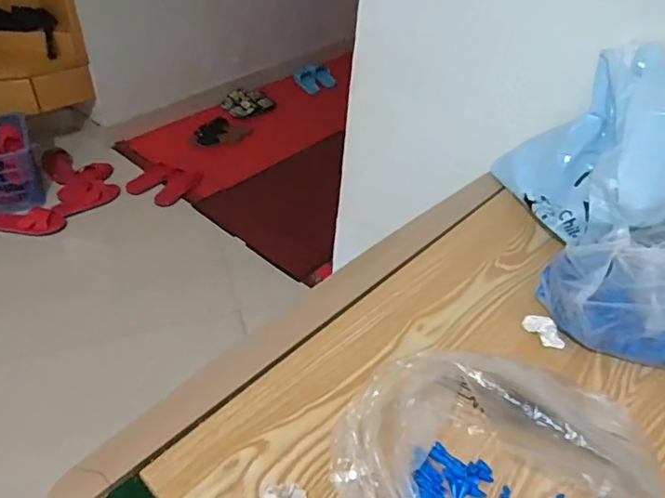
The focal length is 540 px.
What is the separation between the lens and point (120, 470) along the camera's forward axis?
51.7cm

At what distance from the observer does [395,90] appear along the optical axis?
1330 millimetres

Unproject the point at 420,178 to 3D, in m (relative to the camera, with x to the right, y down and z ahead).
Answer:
(0.228, -0.181, 1.408)

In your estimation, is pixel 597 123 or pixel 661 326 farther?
pixel 597 123

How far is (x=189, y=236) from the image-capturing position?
2.223m

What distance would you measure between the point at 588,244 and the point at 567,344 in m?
0.124

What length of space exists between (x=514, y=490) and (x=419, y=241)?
0.381 meters

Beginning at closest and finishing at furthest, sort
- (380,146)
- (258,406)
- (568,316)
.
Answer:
1. (258,406)
2. (568,316)
3. (380,146)

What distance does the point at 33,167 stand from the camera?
216.9 cm

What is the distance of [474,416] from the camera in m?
0.572

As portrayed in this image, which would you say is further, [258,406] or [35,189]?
[35,189]

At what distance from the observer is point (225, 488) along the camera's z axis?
0.507 meters

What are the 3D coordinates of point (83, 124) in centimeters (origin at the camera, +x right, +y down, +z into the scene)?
(-118.3, -59.0, 255.2)

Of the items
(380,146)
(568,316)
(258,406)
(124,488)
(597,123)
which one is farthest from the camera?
(380,146)

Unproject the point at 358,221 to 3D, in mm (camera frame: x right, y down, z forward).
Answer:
(71, -75, 1488)

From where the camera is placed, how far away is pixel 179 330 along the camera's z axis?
2.260m

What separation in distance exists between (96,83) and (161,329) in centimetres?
124.6

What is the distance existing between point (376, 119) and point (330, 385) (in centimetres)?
92.1

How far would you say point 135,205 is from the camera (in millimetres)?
2253

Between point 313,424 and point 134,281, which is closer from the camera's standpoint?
point 313,424

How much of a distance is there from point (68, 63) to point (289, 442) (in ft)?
8.084

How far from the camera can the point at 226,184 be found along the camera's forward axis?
238.8 centimetres

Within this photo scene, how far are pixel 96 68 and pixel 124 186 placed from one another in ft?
2.195
